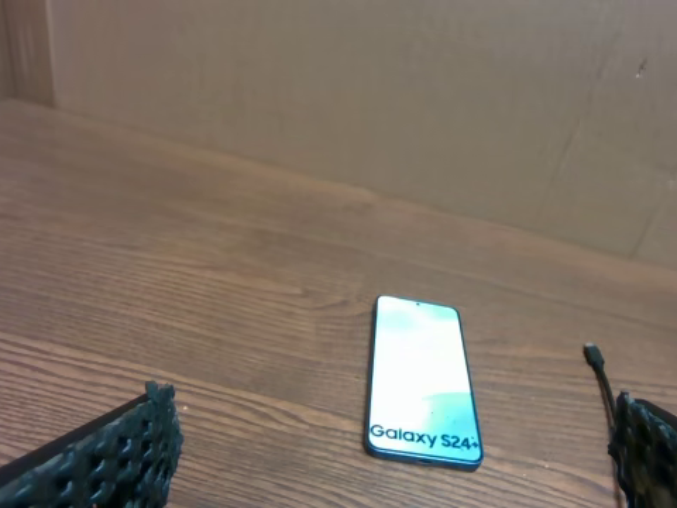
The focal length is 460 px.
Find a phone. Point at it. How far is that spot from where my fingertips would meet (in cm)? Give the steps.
Where the fingertips would meet: pixel (395, 417), depth ≈ 9.5 cm
Phone: pixel (422, 411), depth ≈ 30.6 cm
Ahead = object depth - fingertip depth = 30.6 - 9.5 = 21.1 cm
Right of the fingertips ≈ 1.6 cm
Down from the fingertips ≈ 7.1 cm
Total distance = √(ahead² + right² + down²) = √(21.1² + 1.6² + 7.1²) = 22.3 cm
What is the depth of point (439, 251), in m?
0.52
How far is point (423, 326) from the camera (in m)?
0.38
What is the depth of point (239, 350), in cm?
32.6
